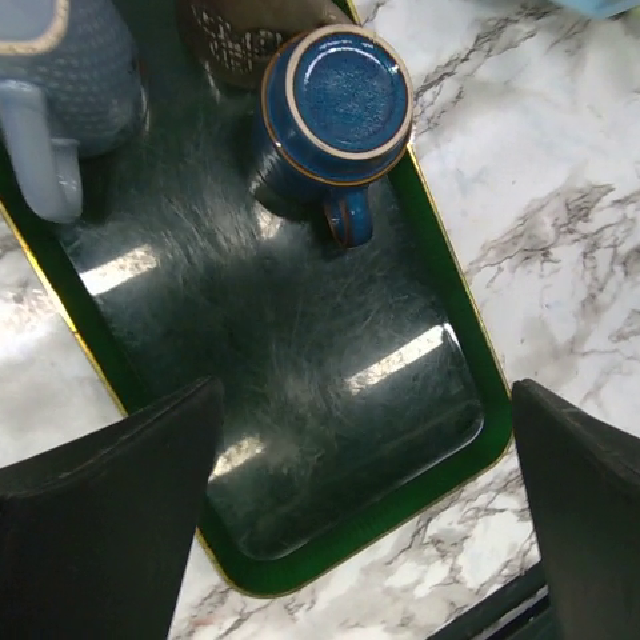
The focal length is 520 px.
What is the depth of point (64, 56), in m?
0.165
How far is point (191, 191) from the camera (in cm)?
25.9
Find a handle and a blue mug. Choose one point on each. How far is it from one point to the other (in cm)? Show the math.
Handle: pixel (44, 160), depth ≈ 18.3 cm
Blue mug: pixel (335, 110), depth ≈ 19.7 cm
Offset in the image plane ≈ 10.4 cm
Depth offset = 19.7 − 18.3 = 1.4 cm
Total distance = √(offset in the image plane² + depth offset²) = √(10.4² + 1.4²) = 10.5 cm
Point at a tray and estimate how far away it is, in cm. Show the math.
Location: (352, 359)
Edges: (149, 87), (407, 517)
Apparent span = √((407 − 149)² + (517 − 87)²) = 501 px
Actual span ≈ 25.9 cm
Distance = focal length × actual span / apparent span = 520 × 25.9 / 501 = 26.9 cm
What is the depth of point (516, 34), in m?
0.308
